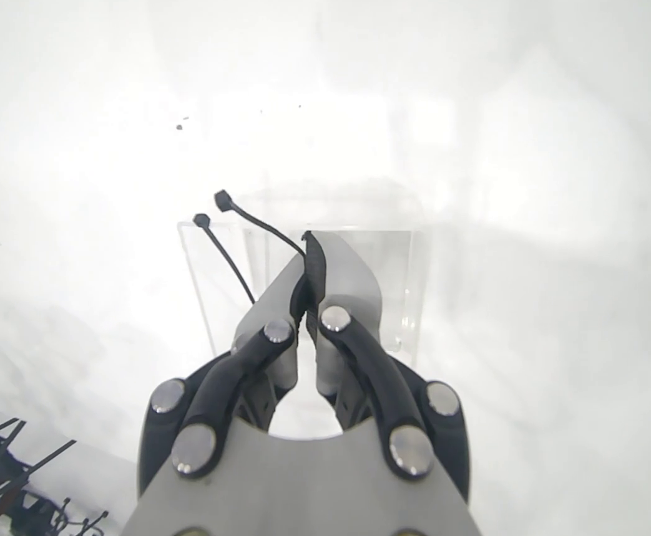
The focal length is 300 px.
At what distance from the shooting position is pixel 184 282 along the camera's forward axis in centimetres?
17.1

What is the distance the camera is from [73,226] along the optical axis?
0.170 m

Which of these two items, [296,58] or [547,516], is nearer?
[296,58]

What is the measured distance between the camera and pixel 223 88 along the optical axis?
0.112 m

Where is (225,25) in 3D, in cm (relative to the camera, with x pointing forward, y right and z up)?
(10.0, -3.7, 9.3)

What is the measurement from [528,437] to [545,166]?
15.3 cm

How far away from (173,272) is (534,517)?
0.947 feet

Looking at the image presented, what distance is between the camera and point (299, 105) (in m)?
0.110

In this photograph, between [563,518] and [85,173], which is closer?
[85,173]

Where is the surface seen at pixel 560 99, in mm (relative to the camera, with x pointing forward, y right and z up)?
(94, 78, 56)

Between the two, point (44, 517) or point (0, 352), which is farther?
point (44, 517)

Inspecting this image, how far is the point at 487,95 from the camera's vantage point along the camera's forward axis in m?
0.097

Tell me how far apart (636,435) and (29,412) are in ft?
1.863

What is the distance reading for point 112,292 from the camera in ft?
0.629

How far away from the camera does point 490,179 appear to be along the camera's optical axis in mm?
110

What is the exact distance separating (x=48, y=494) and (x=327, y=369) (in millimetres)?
5817

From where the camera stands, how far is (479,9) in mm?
85
